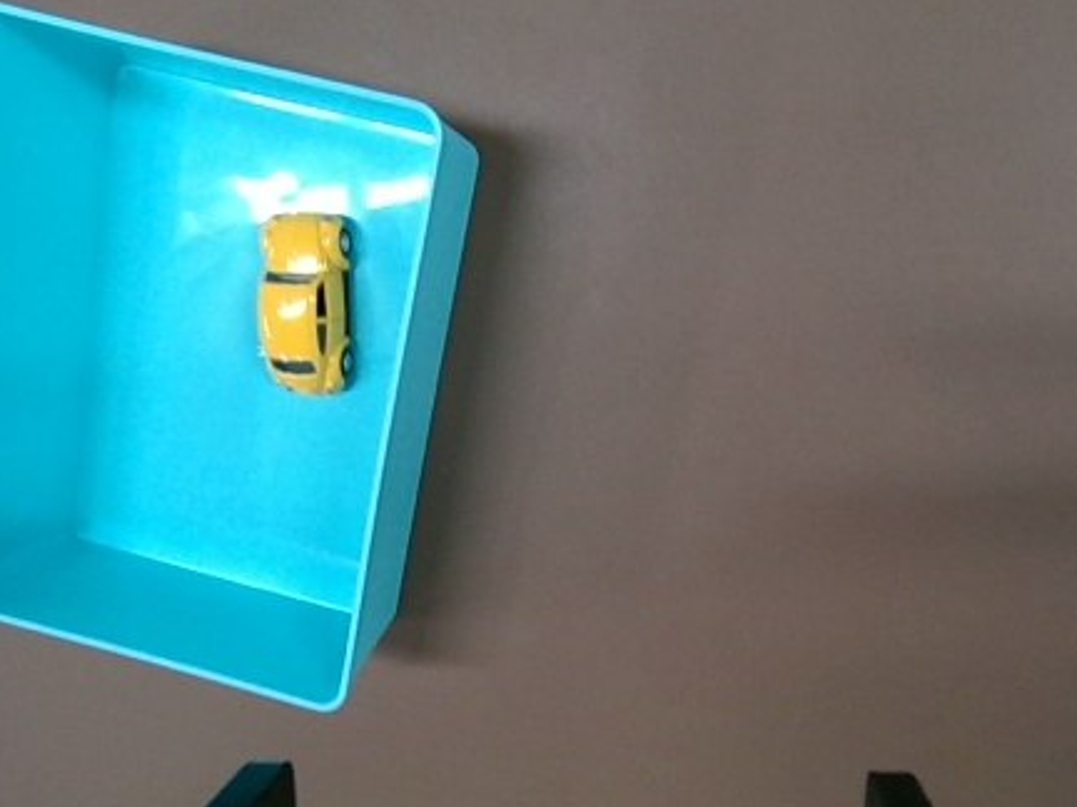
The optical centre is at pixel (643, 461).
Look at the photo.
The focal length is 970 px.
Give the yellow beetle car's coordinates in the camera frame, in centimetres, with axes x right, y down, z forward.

-19.1, -7.0, 54.4

